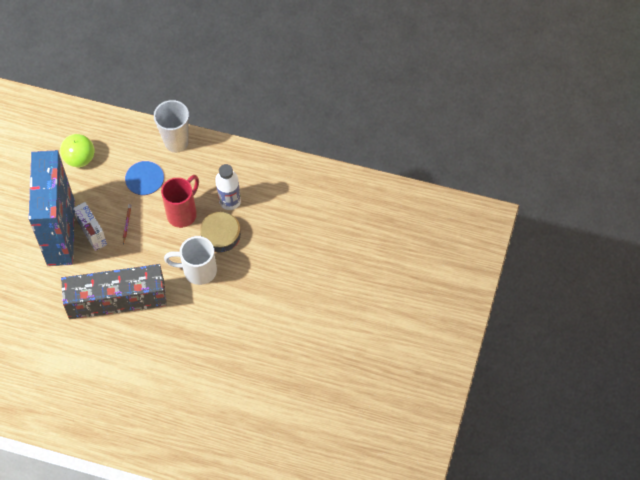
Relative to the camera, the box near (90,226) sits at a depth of 3.27 m.
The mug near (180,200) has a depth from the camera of 3.36 m.
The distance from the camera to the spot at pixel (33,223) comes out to 3.13 m.
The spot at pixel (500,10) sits 4.33 m from the camera.
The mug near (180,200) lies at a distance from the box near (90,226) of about 0.21 m.
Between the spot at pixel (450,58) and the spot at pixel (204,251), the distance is 1.27 m.
